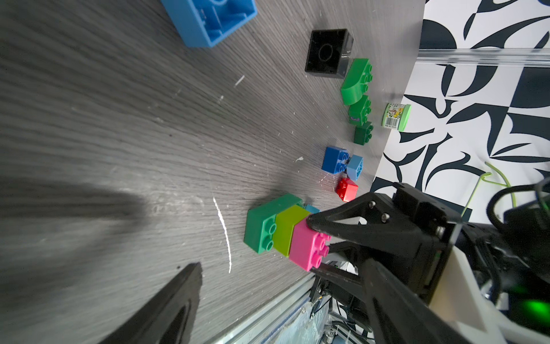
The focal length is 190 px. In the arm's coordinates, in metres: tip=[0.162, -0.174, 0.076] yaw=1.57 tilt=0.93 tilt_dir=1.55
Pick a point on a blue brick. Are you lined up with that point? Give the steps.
Blue brick: pixel (334, 159)
Spot straight below the gripper: (203, 217)
Error right in the picture: about 0.182 m
Error up in the picture: about -0.026 m, after correcting for the viewing angle (in raw pixels, the point is above the landing spot)
Picture right, in the arm's axes = (cos(yaw), sin(yaw)) = (cos(1.57), sin(1.57)) = (0.001, 1.000)
Picture up, in the arm's axes = (-sin(yaw), cos(yaw)) = (-1.000, 0.001)
Move = error right * picture right + error up * picture up = 0.182 * (0.001, 1.000) + (-0.026) * (-1.000, 0.001) = (0.026, 0.182) m
Goal = tip + move = (0.162, -0.174) + (0.026, 0.182) = (0.188, 0.008) m
Distance to move = sqrt(0.026^2 + 0.182^2) = 0.184 m
Lined up (within 0.02 m)? 0.184 >= 0.02, so no
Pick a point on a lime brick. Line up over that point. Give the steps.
Lime brick: pixel (287, 232)
Spot straight below the gripper: (203, 217)
Error right in the picture: about 0.051 m
Error up in the picture: about -0.035 m
Picture right, in the arm's axes = (cos(yaw), sin(yaw)) = (cos(1.57), sin(1.57)) = (0.001, 1.000)
Picture up, in the arm's axes = (-sin(yaw), cos(yaw)) = (-1.000, 0.001)
Move = error right * picture right + error up * picture up = 0.051 * (0.001, 1.000) + (-0.035) * (-1.000, 0.001) = (0.035, 0.051) m
Goal = tip + move = (0.162, -0.174) + (0.035, 0.051) = (0.197, -0.123) m
Distance to move = sqrt(0.035^2 + 0.051^2) = 0.062 m
Lined up already (within 0.02 m)? 0.062 >= 0.02, so no
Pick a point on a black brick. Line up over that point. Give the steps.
Black brick: pixel (327, 53)
Spot straight below the gripper: (203, 217)
Error right in the picture: about 0.122 m
Error up in the picture: about 0.091 m
Picture right, in the arm's axes = (cos(yaw), sin(yaw)) = (cos(1.57), sin(1.57)) = (0.001, 1.000)
Picture up, in the arm's axes = (-sin(yaw), cos(yaw)) = (-1.000, 0.001)
Move = error right * picture right + error up * picture up = 0.122 * (0.001, 1.000) + 0.091 * (-1.000, 0.001) = (-0.091, 0.122) m
Goal = tip + move = (0.162, -0.174) + (-0.091, 0.122) = (0.071, -0.052) m
Distance to move = sqrt((-0.091)^2 + 0.122^2) = 0.152 m
Lined up already (within 0.02 m)? 0.152 >= 0.02, so no
